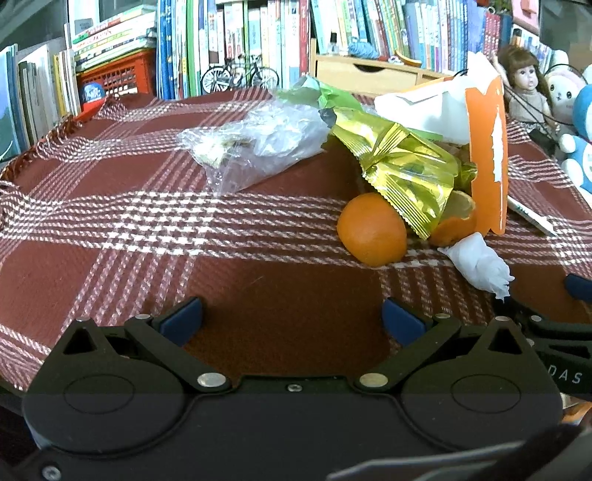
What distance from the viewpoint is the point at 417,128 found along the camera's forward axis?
228 millimetres

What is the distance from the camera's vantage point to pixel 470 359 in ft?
0.193

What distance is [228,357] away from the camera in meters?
0.127

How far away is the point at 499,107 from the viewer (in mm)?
151

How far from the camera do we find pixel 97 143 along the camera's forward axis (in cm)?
33.4

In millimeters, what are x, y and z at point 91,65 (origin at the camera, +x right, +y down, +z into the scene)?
(-497, -410, 438)

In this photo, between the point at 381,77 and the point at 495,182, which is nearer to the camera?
the point at 495,182

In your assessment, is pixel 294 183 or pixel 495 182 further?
pixel 294 183

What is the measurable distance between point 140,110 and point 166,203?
37.5cm

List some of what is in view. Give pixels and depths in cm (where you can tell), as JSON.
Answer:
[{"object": "plaid tablecloth", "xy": [111, 222], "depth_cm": 19.9}, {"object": "clear plastic bag", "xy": [255, 144]}]

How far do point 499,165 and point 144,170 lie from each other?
1.117 feet

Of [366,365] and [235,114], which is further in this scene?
[235,114]

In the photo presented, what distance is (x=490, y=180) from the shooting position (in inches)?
6.86

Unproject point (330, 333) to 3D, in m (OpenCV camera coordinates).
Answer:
(0.019, 0.054, 0.139)

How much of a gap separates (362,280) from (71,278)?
0.684ft

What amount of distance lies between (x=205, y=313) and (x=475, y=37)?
0.797m

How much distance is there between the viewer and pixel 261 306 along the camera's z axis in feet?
0.497

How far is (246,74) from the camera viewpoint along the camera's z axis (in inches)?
21.52
